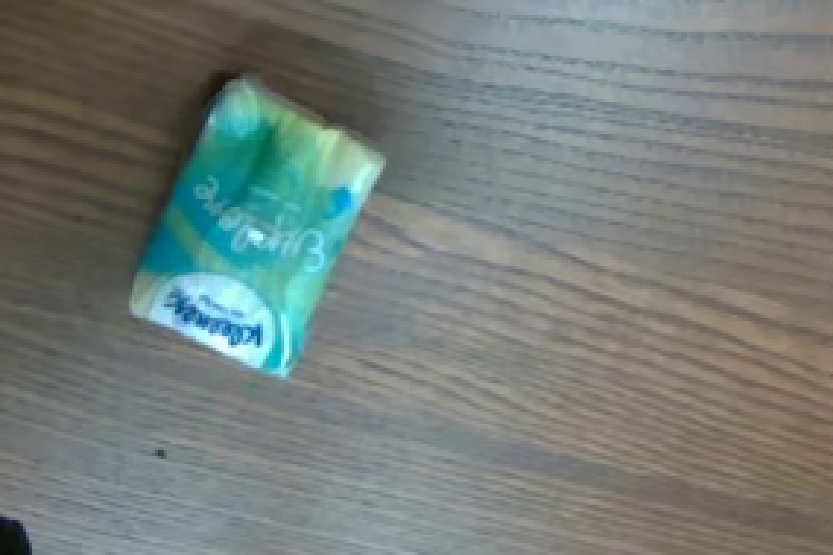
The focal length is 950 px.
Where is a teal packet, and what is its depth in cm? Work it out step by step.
Pixel: (276, 179)
Opposite edges: (204, 344), (307, 111)
Apparent size = √((307 - 204)² + (344 - 111)²) = 255 px
Actual size ≈ 7.3 cm
Distance = focal length · actual size / apparent size = 950 · 7.3 / 255 = 27.2 cm
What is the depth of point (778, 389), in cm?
33.6
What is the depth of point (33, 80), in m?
0.28
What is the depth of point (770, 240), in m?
0.32
